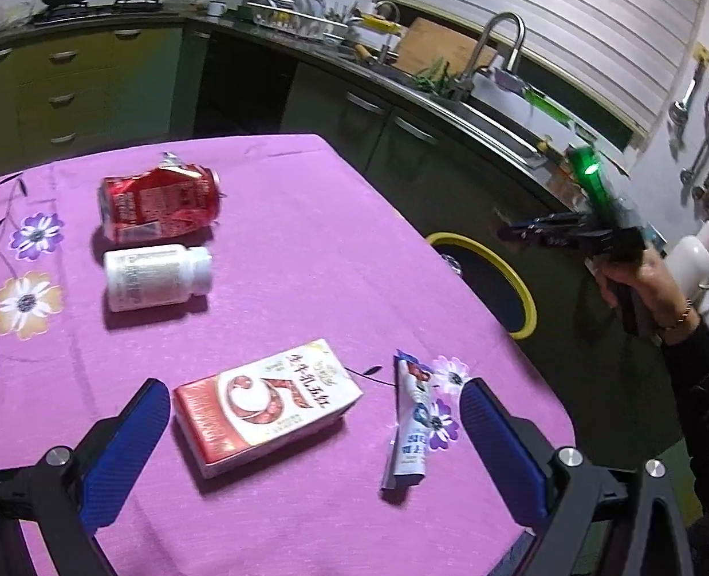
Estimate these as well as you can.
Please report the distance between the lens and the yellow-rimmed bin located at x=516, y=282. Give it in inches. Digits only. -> 24.1
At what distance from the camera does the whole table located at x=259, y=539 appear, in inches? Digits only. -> 6.6
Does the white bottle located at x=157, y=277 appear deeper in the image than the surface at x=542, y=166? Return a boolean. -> false
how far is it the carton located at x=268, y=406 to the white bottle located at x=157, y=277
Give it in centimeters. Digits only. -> 12.3
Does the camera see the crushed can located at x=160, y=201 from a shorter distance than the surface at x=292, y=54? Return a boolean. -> true
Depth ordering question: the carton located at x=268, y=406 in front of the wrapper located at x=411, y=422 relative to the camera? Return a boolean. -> true
